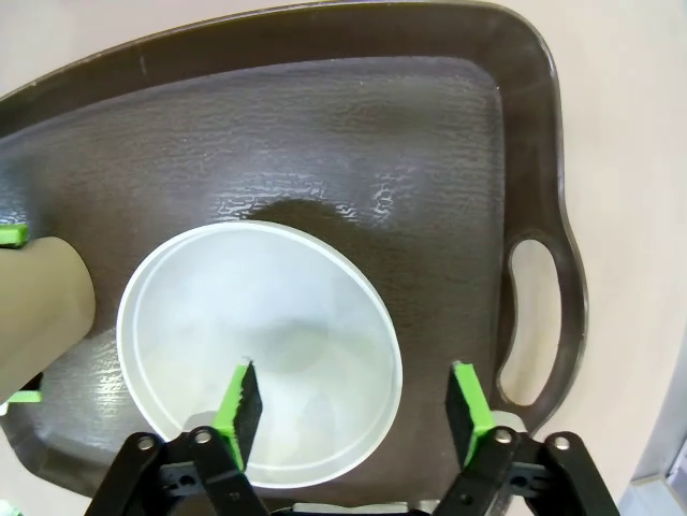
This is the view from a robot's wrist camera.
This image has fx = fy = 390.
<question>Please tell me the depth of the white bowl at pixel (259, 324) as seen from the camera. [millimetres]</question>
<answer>184 millimetres</answer>
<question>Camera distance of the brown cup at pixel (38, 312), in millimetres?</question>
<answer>157 millimetres</answer>
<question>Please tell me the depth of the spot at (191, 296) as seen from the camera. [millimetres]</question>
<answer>179 millimetres</answer>
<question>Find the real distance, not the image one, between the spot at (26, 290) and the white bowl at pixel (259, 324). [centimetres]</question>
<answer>12.1 centimetres</answer>
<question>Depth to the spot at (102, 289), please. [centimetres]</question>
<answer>21.1 centimetres</answer>
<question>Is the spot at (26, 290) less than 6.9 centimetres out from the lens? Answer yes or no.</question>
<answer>No</answer>
